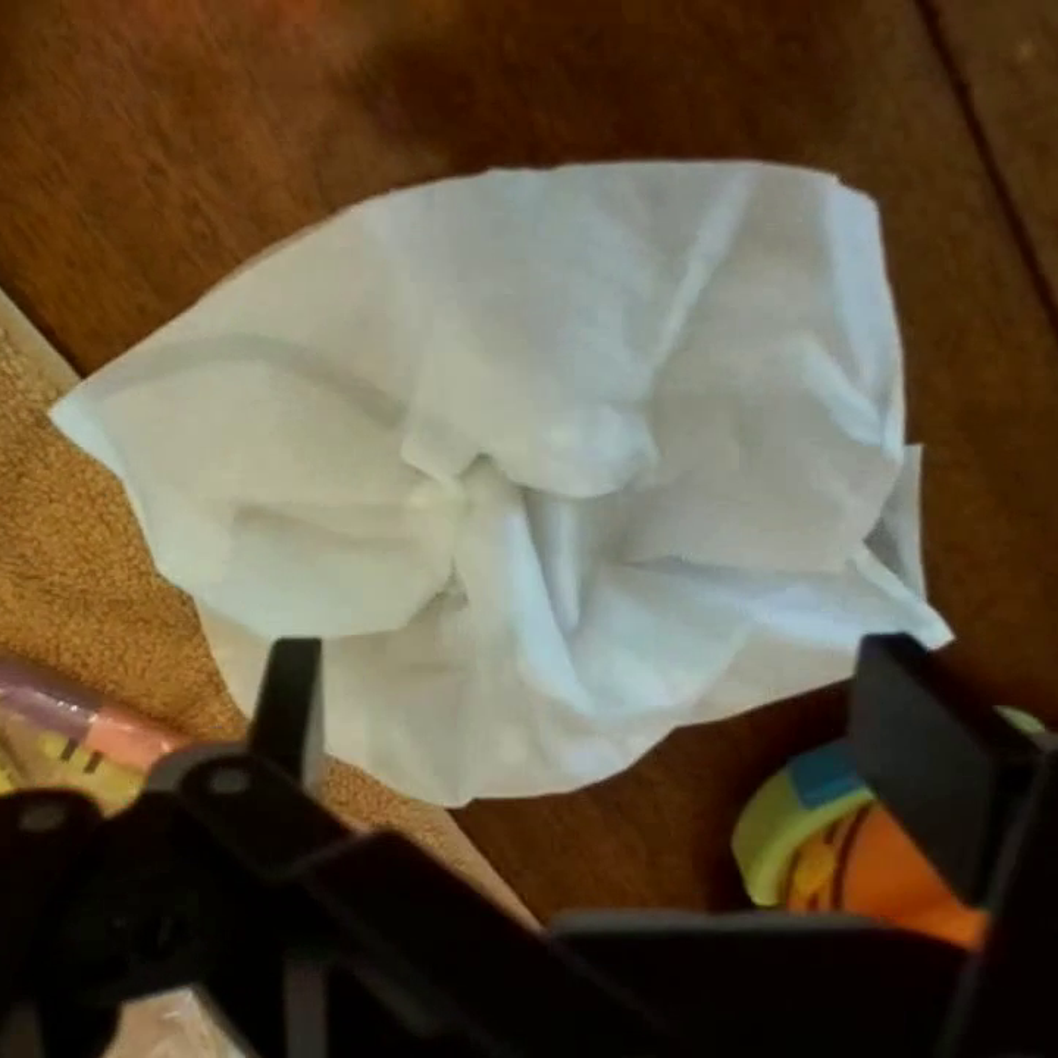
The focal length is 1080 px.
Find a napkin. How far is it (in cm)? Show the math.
Location: (500, 445)
Endpoints: (197, 603), (895, 326)
Span in pixels = √((895 − 197)² + (603 − 326)²) = 751 px
Real span ≈ 14.5 cm
Depth = focal length × real span ÷ span in pixels = 1080 × 14.5 ÷ 751 = 20.9 cm
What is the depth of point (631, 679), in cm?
21.2
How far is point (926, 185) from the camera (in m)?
0.211
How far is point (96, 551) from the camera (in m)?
0.252
